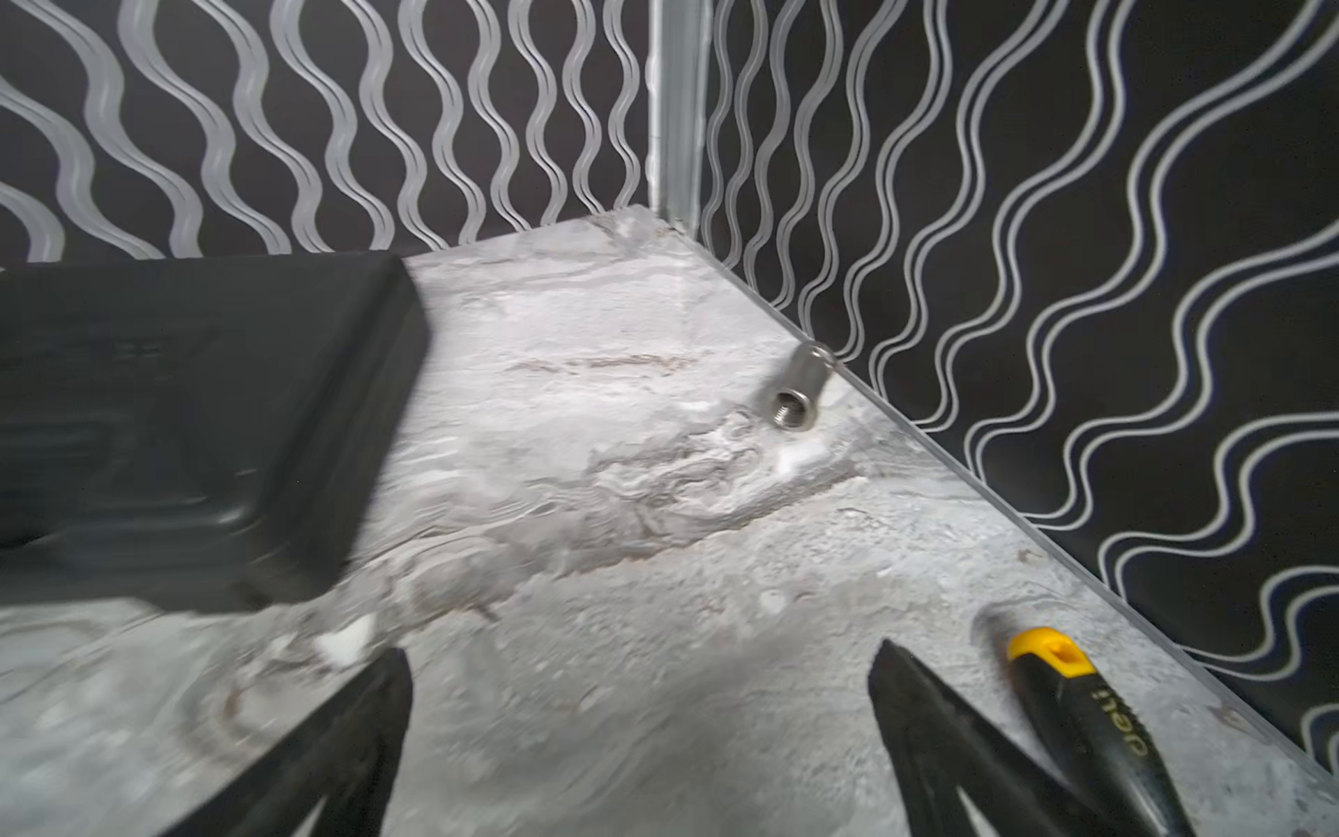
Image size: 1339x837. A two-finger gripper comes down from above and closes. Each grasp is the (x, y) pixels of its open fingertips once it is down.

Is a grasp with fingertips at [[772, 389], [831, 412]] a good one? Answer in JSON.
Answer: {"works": true}

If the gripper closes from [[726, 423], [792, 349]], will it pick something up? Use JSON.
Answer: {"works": false, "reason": "slips"}

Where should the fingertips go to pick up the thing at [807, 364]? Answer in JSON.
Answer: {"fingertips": [[764, 389], [835, 418]]}

